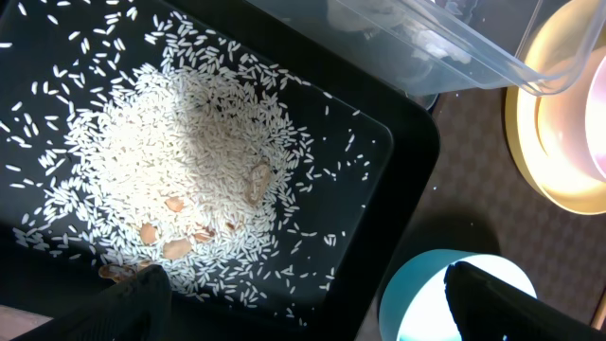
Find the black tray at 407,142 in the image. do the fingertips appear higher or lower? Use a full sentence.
The fingertips are lower in the image.
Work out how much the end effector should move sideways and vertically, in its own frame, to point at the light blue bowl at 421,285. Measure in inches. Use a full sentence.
To center the light blue bowl at 421,285 on the tool axis, the gripper moves 3.2 in right and 3.7 in down.
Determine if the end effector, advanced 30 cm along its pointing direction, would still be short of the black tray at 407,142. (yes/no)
no
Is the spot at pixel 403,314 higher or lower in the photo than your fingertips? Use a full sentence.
In the photo, the spot at pixel 403,314 appears lower than the fingertips.
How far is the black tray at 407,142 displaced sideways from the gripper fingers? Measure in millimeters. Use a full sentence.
Taken left-right from the claw, the black tray at 407,142 is located 74 mm right.
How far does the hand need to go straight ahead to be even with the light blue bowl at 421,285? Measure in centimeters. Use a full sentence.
For the fingertips to be even with the light blue bowl at 421,285, the arm must advance 8.7 cm.
